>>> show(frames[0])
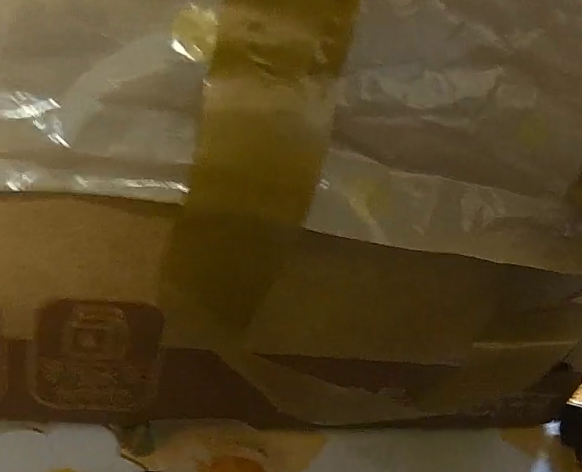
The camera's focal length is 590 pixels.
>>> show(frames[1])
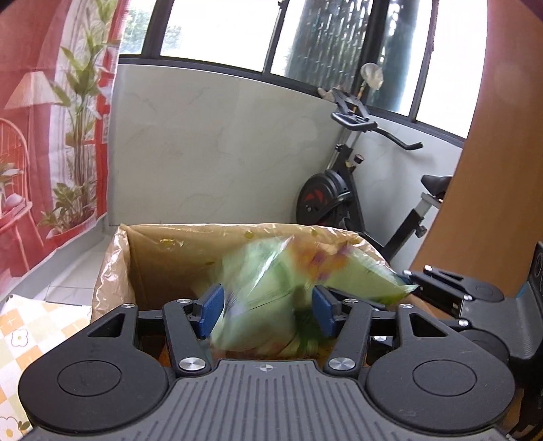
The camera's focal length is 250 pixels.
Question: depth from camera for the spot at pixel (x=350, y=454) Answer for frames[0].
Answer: ~7.8 inches

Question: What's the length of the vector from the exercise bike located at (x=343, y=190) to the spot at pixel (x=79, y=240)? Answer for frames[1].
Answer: ~53.1 inches

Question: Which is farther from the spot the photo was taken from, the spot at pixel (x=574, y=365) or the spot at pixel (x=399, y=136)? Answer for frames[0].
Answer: The spot at pixel (x=574, y=365)

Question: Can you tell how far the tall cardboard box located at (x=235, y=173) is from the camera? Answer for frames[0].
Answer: ~5.4 inches

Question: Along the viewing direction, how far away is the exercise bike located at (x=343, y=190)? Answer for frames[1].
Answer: ~49.6 inches

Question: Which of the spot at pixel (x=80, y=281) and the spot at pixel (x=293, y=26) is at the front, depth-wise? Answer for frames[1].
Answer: The spot at pixel (x=80, y=281)

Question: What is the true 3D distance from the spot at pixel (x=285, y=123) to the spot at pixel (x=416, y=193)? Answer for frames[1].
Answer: ~33.9 inches

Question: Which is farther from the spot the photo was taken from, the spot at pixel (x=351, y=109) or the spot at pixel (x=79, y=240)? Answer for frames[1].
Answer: The spot at pixel (x=351, y=109)

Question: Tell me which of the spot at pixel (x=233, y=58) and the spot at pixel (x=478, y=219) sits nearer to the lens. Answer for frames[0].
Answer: The spot at pixel (x=233, y=58)

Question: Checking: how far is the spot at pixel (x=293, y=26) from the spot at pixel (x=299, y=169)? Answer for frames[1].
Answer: ~39.5 inches

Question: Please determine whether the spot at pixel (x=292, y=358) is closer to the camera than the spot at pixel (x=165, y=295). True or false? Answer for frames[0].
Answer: False

